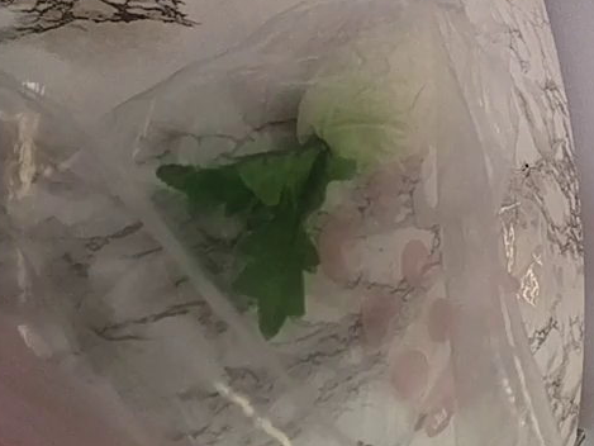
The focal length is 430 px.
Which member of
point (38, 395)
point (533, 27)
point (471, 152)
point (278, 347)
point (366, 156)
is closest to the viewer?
point (38, 395)

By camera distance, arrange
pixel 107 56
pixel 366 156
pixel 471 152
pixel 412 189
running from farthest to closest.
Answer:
pixel 471 152 → pixel 412 189 → pixel 366 156 → pixel 107 56

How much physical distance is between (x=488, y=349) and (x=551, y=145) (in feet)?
0.915

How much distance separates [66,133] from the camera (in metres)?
0.111

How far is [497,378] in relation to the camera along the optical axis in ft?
0.890

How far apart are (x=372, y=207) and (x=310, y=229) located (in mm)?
41

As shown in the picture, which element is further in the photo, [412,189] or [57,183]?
[412,189]

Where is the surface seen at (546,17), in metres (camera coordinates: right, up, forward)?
(0.365, 0.311, 0.511)

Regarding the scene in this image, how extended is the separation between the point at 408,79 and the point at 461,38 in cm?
10.1

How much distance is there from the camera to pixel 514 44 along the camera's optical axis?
37.3 centimetres

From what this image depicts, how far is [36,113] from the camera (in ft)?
0.344

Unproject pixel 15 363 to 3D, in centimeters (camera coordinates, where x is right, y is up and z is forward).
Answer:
(-7.7, -3.7, 9.5)

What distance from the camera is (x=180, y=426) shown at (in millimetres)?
124

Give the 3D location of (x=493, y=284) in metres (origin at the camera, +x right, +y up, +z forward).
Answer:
(0.136, -0.042, 0.274)

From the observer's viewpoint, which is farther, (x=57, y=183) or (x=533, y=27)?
(x=533, y=27)

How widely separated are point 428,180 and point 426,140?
2.3cm

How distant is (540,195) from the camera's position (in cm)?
36.6

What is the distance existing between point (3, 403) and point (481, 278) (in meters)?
0.267

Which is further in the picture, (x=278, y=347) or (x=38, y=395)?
(x=278, y=347)

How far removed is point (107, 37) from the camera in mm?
120

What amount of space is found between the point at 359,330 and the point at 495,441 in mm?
193

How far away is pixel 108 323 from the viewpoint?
114 millimetres

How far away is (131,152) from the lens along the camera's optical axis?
0.124 metres
